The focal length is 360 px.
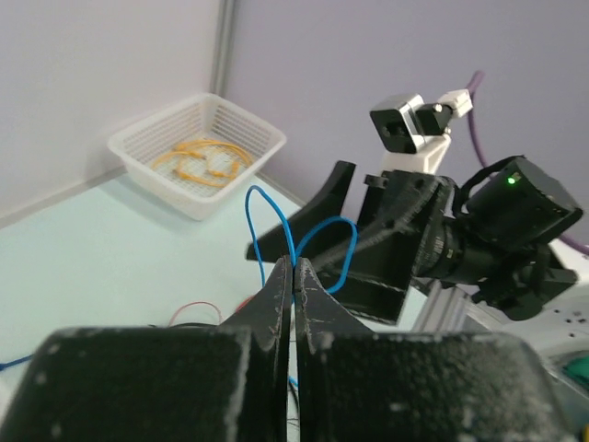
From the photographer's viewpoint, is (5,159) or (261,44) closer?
(5,159)

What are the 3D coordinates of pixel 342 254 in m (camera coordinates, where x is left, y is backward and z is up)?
(-0.029, -0.230, -0.020)

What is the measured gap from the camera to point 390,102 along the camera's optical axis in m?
0.282

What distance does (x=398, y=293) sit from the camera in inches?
9.04

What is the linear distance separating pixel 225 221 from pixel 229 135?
29.0 cm

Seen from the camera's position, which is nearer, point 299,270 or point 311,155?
point 299,270

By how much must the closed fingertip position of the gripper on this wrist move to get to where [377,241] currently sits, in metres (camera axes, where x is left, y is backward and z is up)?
(-0.053, -0.080, 0.006)

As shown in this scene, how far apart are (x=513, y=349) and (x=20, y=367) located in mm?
654

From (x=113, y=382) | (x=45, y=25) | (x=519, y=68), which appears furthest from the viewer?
(x=519, y=68)

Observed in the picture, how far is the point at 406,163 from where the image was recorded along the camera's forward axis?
0.280m

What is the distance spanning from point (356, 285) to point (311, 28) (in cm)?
67.3

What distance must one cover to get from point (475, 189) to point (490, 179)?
34 millimetres

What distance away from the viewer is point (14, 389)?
1.582ft

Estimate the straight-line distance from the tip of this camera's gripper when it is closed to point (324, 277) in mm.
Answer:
85

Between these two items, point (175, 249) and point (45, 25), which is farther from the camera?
point (175, 249)

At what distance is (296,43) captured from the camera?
774 mm

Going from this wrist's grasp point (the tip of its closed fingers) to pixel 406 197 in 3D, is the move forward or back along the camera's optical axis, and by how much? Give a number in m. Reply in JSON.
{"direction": "forward", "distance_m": 0.080}

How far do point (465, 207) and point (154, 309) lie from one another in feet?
1.728

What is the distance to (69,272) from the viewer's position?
2.023 ft

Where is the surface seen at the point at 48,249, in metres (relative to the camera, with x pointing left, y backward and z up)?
(0.445, -0.635, -0.045)

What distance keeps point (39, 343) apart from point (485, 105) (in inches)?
32.50

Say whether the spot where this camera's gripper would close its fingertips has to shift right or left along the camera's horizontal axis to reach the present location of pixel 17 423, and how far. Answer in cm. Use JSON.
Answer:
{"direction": "left", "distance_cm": 2.1}

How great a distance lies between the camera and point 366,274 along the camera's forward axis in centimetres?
23.4

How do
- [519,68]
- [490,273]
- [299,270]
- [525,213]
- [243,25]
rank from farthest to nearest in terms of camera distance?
[243,25] > [519,68] > [490,273] > [525,213] > [299,270]

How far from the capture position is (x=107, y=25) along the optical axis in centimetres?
61.4

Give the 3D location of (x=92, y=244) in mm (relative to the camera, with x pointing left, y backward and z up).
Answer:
(382, -665, -39)

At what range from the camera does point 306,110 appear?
84.6 cm
